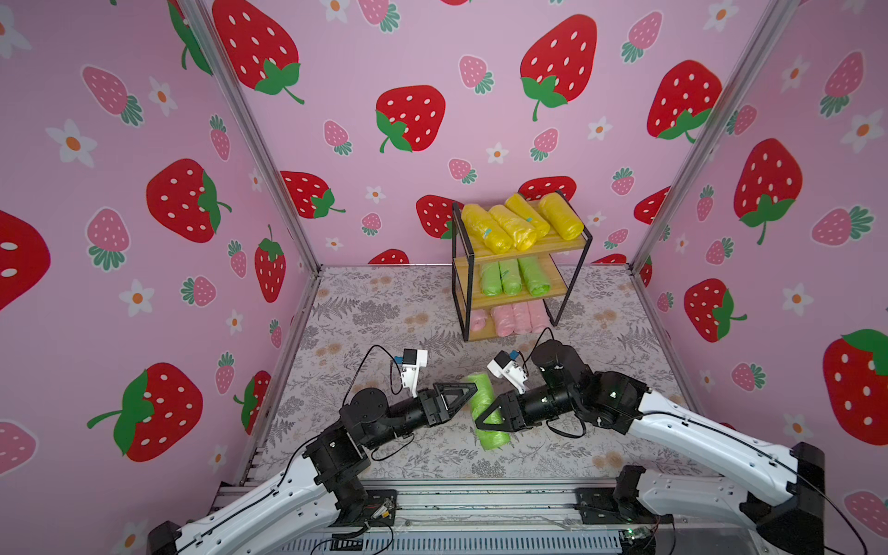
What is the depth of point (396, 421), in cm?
57.6
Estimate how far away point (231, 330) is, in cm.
82.0
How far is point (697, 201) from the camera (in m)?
0.959
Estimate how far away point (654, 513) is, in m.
0.618
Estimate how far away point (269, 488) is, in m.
0.491
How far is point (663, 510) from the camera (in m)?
0.619
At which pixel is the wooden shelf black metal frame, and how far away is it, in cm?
(516, 293), 91.4 cm
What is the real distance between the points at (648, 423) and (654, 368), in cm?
58.9
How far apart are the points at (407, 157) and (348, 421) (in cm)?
73.8
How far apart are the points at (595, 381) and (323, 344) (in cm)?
78.8
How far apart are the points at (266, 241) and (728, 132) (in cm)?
127.3
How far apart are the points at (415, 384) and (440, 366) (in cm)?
37.6
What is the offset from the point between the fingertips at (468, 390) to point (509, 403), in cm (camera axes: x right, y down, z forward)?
7.2, 1.1, -4.6
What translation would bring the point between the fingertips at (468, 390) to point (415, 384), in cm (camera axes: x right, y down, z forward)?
-9.7, -2.1, -3.7
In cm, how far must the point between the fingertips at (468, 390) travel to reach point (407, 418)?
13.0
